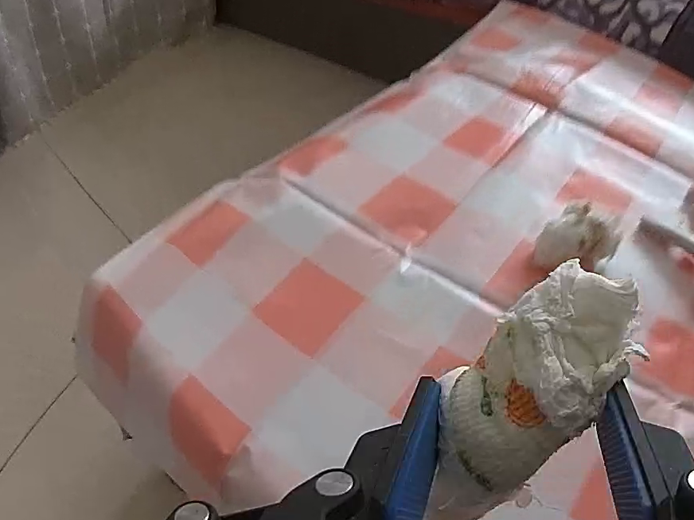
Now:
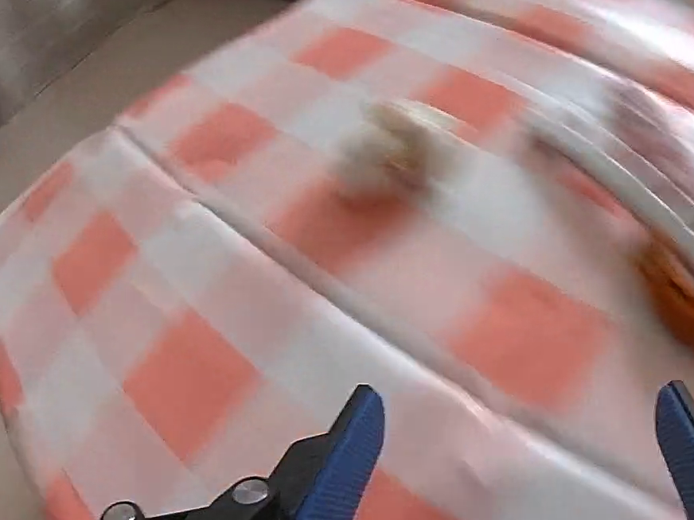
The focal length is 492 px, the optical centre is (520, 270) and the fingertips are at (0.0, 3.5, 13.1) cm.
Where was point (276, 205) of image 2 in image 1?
[487, 269]
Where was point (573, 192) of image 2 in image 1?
[680, 266]
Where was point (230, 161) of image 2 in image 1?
[427, 228]
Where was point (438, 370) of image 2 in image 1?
[639, 382]
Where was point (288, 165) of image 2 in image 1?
[481, 237]
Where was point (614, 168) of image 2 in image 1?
out of view
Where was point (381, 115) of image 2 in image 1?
[578, 214]
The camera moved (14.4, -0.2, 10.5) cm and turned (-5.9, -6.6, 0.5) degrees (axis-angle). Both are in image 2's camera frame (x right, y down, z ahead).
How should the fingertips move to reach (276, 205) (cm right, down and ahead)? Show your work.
Match in image 1: (487, 269)
Lens distortion: too large to triangulate
Depth ~ 23.3 cm
Right of the camera ~ -12.8 cm
Down from the camera ~ -3.4 cm
From the fingertips = (right, down, depth) - fingertips = (-12.8, -3.4, 23.3) - (0.0, 3.5, 13.1) = (-12.8, -6.9, 10.2) cm
Is that point where the fingertips would close? no
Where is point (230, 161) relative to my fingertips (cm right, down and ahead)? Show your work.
Match in image 1: (427, 228)
Lens distortion: too large to triangulate
Depth ~ 24.7 cm
Right of the camera ~ -17.0 cm
Down from the camera ~ -6.4 cm
From the fingertips = (right, down, depth) - fingertips = (-17.0, -6.4, 24.7) - (0.0, 3.5, 13.1) = (-17.0, -9.9, 11.6) cm
Is that point where the fingertips would close? no
